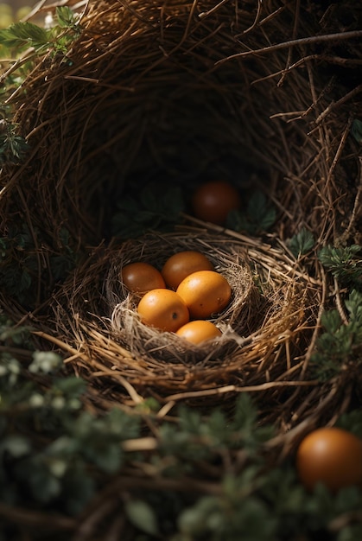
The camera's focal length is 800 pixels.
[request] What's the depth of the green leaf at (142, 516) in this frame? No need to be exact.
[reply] 350 mm
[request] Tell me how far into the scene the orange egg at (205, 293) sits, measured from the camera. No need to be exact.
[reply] 468 mm
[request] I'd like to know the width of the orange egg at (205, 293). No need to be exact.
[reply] 27 mm
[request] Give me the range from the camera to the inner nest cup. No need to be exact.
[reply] 450 mm
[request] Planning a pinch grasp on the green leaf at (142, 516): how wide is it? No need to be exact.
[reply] 11 mm
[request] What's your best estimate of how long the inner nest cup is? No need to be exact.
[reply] 147 mm
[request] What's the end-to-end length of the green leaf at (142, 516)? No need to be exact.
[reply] 19 mm
